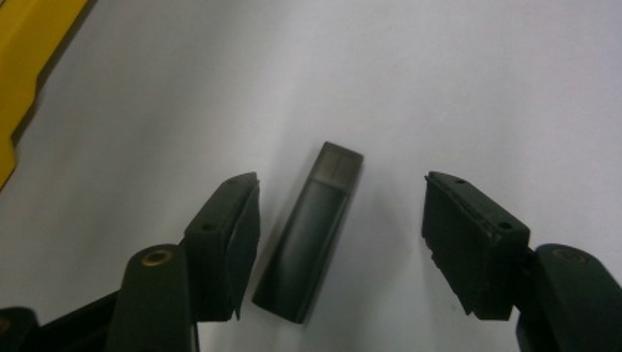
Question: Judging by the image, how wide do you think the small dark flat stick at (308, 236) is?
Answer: 0.018 m

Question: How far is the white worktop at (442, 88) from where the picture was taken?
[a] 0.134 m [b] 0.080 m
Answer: a

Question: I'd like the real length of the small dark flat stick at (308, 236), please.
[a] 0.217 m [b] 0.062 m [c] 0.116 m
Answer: b

